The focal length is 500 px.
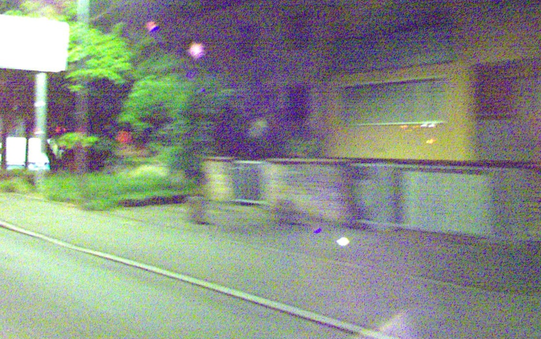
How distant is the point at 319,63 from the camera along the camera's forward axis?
60.2 ft

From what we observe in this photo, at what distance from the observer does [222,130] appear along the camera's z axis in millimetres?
13625

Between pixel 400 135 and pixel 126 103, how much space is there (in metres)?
8.21

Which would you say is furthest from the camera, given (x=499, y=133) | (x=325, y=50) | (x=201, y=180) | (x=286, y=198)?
(x=325, y=50)

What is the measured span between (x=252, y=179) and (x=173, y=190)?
197 cm

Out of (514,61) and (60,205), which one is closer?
(60,205)

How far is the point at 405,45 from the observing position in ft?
49.5

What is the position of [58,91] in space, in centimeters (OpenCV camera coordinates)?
(-690, -246, 1558)

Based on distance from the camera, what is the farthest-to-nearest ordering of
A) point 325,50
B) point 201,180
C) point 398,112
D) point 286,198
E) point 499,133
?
point 325,50, point 398,112, point 499,133, point 201,180, point 286,198

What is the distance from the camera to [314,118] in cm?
1864

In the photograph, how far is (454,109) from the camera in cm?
1438

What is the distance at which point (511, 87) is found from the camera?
1458 centimetres

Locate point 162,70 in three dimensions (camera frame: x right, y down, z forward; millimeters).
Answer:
(-3255, -2866, 14644)

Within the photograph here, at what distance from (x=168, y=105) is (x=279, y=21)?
25.4 feet

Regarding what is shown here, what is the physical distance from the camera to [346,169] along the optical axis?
10174mm

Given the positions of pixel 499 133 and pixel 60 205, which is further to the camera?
pixel 499 133

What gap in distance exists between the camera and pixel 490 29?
13.7m

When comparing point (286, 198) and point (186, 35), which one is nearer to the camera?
point (286, 198)

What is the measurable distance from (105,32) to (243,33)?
7.44m

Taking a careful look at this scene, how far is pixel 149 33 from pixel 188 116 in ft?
12.4

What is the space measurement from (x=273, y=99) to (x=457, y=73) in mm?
5705

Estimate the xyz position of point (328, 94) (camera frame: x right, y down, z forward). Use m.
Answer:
(1.94, -2.48, 16.88)

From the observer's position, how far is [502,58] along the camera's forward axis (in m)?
13.6
